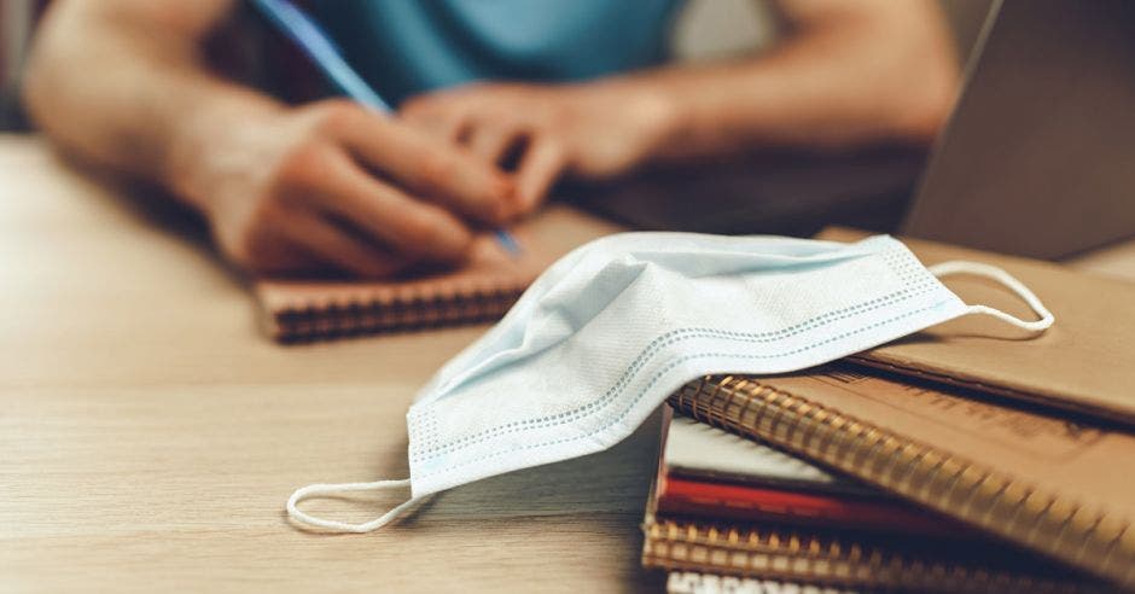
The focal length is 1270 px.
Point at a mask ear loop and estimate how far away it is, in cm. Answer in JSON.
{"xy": [347, 489], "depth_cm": 35.9}
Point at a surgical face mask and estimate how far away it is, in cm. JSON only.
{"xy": [656, 342], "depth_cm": 34.8}
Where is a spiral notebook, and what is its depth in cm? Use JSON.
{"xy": [425, 291], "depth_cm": 45.3}
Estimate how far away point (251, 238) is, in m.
0.461
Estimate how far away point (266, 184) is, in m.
0.460
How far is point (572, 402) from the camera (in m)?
0.358
